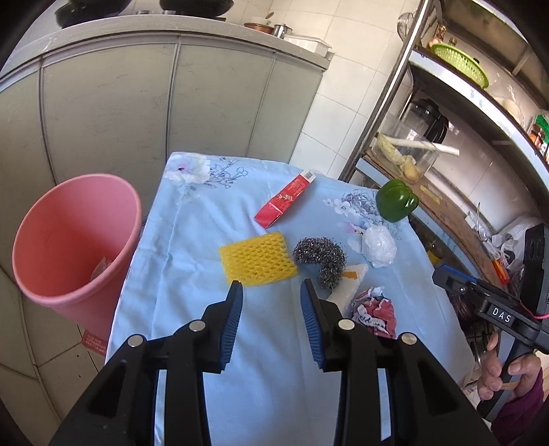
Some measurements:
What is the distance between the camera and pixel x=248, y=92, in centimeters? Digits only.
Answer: 68.4
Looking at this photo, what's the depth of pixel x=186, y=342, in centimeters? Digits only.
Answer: 6.4
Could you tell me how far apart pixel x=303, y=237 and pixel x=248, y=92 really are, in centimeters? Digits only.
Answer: 65.6
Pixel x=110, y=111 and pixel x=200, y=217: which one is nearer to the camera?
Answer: pixel x=200, y=217
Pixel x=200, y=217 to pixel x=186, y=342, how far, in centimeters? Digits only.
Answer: 21.5
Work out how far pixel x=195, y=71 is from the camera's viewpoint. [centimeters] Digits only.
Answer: 48.3
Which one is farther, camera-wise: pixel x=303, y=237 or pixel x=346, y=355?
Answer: pixel x=303, y=237
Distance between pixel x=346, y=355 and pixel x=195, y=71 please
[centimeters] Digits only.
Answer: 70.4
